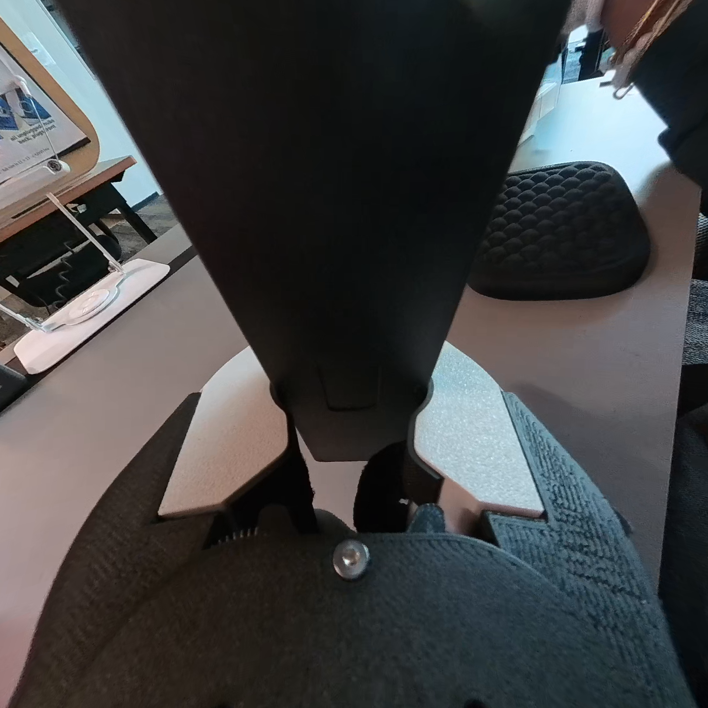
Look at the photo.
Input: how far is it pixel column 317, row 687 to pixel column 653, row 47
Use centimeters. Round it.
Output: around 34 centimeters
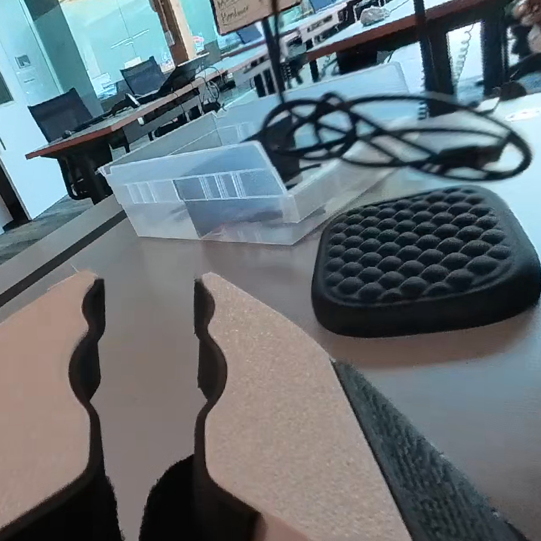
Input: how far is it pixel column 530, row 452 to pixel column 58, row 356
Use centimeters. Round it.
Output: around 20 centimeters
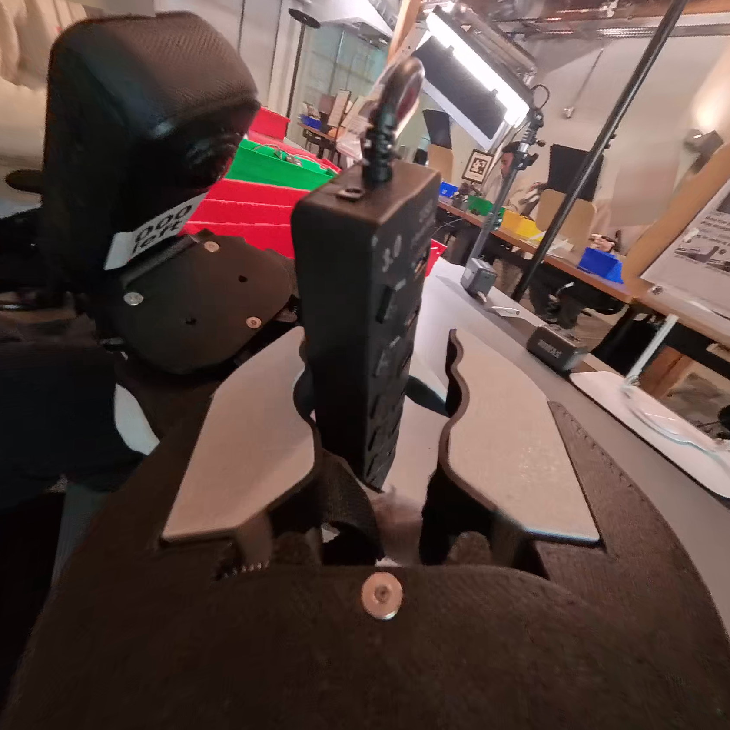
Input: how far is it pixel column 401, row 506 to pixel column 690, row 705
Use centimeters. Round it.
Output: around 21 centimeters
